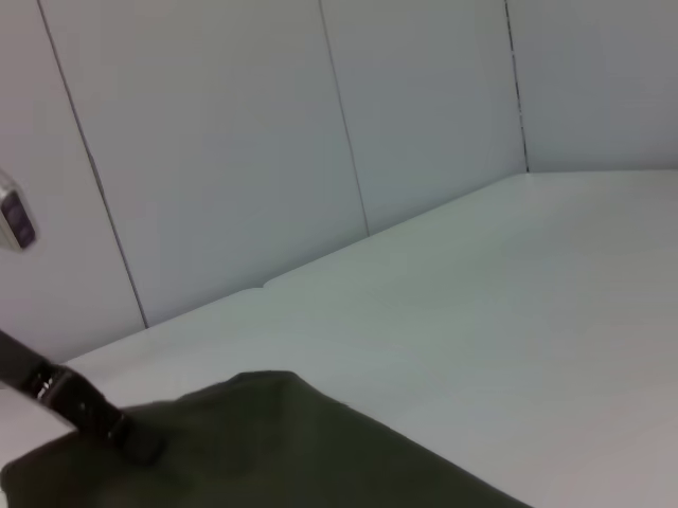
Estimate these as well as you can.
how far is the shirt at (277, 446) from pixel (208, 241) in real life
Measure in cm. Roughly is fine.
~46 centimeters.
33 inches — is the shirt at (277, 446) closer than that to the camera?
Yes.
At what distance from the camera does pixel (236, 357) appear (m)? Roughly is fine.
~0.66 meters.
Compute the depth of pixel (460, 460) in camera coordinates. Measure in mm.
~408 millimeters.
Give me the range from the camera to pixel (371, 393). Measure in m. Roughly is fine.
~0.52 meters.
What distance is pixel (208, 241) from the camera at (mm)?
~869 millimeters.
